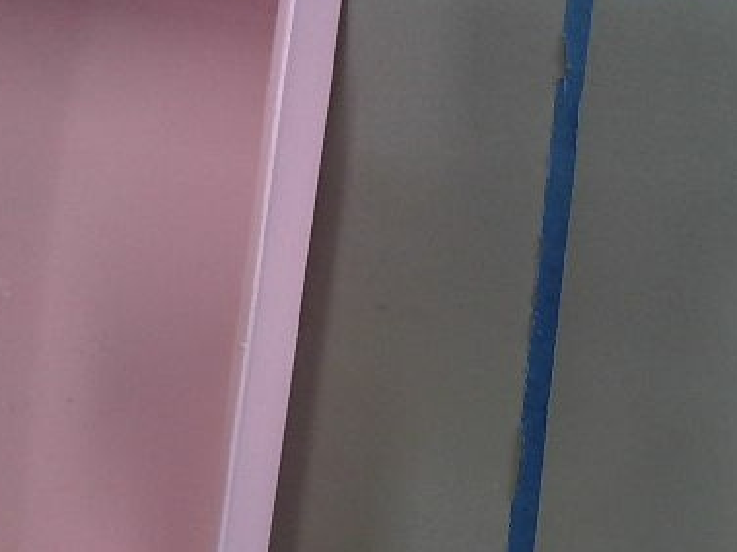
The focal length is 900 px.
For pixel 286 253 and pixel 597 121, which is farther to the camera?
pixel 597 121

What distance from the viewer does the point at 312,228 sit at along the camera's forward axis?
349mm

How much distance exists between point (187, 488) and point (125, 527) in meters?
0.028

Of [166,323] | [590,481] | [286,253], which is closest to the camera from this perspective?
[286,253]

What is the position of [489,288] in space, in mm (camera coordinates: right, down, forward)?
(46, 5, 340)

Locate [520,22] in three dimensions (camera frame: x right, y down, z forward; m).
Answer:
(0.058, -0.097, 0.340)

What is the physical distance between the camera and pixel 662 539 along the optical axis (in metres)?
0.329

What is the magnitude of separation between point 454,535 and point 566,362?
0.259 ft

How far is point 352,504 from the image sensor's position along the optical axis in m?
0.345

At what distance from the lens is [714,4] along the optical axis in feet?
1.083

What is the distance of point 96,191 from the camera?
359 mm

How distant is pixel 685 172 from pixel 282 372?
16.7cm

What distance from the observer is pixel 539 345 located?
1.106 feet

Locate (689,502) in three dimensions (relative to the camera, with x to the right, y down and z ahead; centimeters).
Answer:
(12.1, 8.6, 32.8)

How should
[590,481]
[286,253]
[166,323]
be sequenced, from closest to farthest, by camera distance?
[286,253] → [590,481] → [166,323]

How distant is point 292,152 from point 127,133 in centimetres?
10.5

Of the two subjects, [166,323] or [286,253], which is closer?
[286,253]

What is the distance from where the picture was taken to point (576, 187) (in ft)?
1.103

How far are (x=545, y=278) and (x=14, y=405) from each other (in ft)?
0.687

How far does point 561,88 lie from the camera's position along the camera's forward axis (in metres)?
0.337

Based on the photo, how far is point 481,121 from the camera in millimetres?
341

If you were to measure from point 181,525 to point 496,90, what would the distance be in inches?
8.09

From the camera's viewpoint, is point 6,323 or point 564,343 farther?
point 6,323
